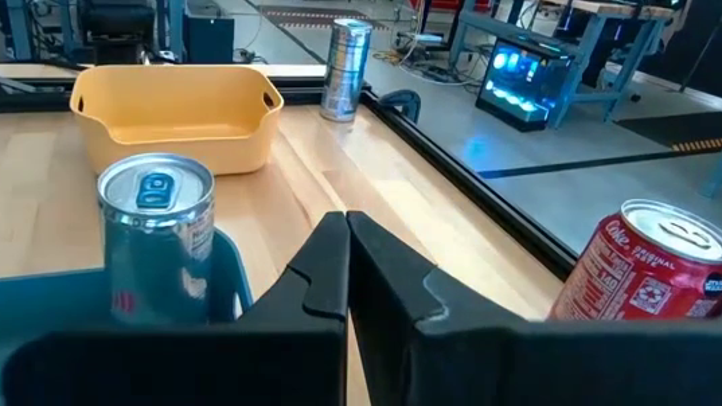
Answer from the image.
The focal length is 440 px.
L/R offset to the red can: 17.6 cm to the right.
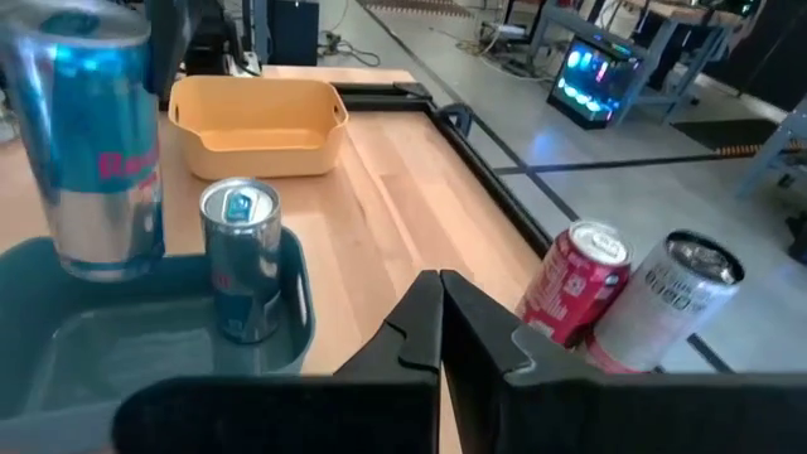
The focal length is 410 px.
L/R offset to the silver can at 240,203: 12.2 cm to the left.
